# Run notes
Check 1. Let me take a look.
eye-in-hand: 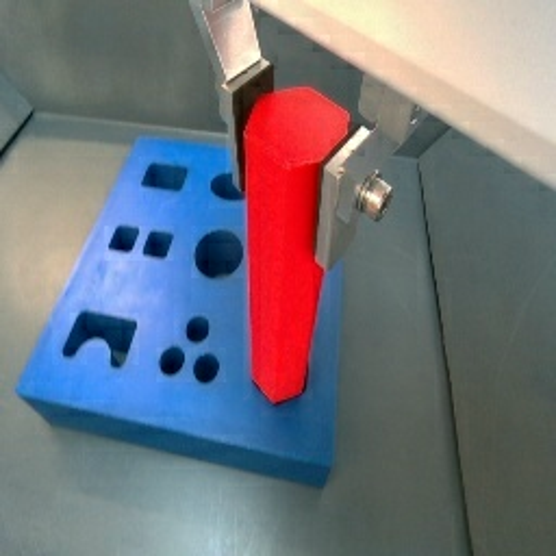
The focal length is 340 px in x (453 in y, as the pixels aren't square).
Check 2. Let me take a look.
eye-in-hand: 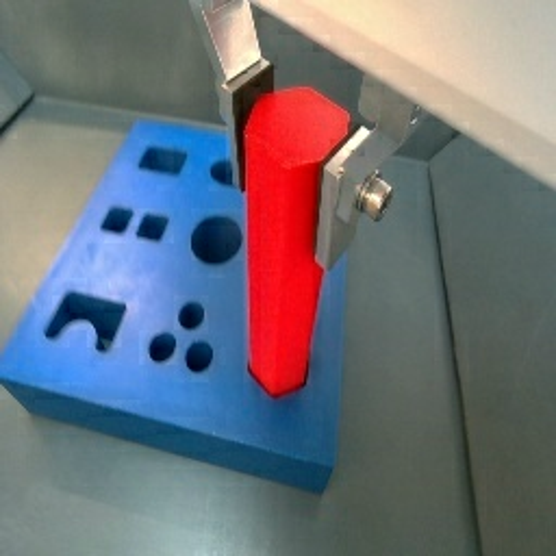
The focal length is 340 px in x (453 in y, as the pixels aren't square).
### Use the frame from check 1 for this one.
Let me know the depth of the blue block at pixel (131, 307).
Roughly 27.5 cm

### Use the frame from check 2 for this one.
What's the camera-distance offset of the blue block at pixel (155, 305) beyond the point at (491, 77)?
Roughly 18.4 cm

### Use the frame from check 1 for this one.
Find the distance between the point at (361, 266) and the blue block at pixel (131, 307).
Roughly 22.7 cm

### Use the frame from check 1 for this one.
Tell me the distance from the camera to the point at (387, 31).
Roughly 7.6 cm

